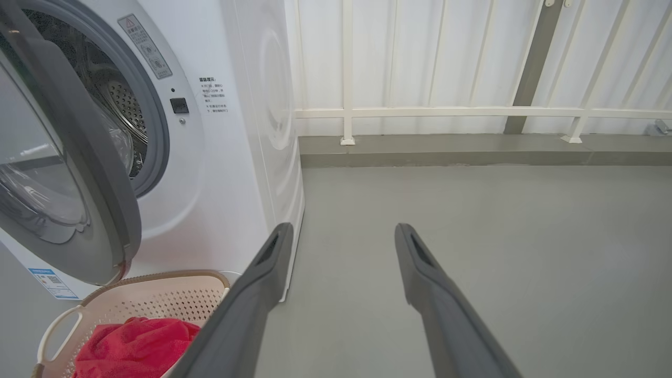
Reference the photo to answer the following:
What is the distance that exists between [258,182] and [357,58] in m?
1.106

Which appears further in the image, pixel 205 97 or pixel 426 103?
pixel 426 103

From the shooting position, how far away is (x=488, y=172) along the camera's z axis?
1207 mm

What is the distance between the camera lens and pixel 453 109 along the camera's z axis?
1.287 meters

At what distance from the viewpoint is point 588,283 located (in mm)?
649

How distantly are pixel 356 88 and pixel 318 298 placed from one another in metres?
1.101

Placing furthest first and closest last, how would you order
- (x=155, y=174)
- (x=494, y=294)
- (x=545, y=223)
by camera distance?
(x=545, y=223), (x=494, y=294), (x=155, y=174)

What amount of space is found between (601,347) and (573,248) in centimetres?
35.2

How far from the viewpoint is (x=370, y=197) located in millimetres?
1059

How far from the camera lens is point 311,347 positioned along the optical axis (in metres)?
0.544

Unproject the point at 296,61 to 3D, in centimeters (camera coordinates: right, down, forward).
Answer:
(-18.9, -72.4, 124.3)

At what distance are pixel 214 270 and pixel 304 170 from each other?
2.689 feet

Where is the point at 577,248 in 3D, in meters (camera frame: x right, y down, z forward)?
(0.736, 0.115, 0.763)

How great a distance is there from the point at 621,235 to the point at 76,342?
1456 mm

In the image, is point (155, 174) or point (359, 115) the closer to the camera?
point (155, 174)

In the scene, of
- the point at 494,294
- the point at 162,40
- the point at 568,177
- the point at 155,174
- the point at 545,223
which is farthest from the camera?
the point at 568,177

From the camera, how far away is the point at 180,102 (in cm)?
37.6

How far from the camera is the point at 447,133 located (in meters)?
1.456

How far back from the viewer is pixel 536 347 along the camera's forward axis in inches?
20.43

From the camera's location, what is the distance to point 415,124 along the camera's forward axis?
1.437 m

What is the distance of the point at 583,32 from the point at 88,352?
6.765 ft

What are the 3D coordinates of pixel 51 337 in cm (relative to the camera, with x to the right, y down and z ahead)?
(-49.8, 22.2, 42.3)
